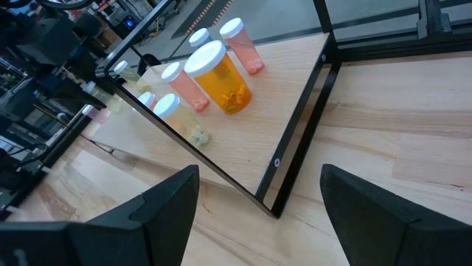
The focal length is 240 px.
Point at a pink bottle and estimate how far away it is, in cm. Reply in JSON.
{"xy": [233, 32], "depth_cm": 24.6}
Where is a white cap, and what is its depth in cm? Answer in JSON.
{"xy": [207, 56], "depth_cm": 22.1}
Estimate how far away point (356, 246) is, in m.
0.078
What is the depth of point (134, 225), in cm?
5.7
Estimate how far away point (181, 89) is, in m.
0.272
